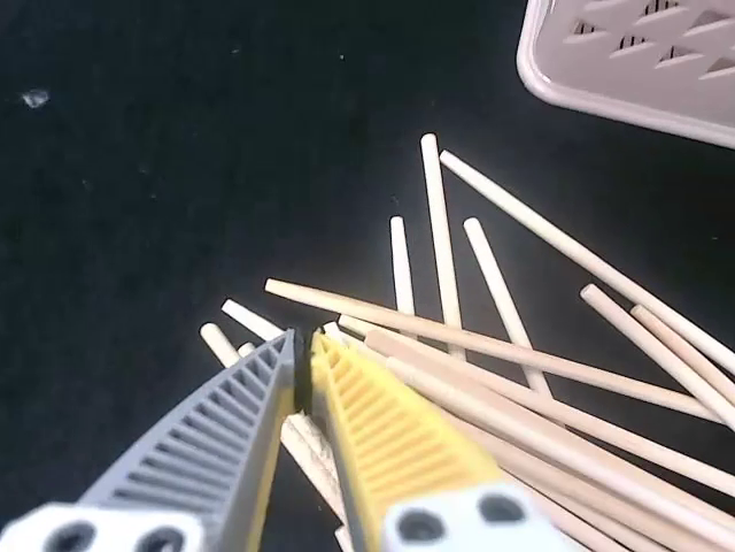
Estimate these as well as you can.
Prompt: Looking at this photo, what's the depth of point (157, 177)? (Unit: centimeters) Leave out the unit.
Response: 19.4

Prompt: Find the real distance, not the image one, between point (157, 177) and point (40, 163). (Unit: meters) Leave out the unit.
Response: 0.043

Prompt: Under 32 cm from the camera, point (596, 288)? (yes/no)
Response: yes

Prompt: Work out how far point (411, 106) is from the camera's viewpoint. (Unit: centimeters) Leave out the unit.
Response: 20.7

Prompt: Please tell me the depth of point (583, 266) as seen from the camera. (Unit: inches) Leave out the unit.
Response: 7.4

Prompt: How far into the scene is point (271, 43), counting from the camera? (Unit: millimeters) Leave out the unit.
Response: 213

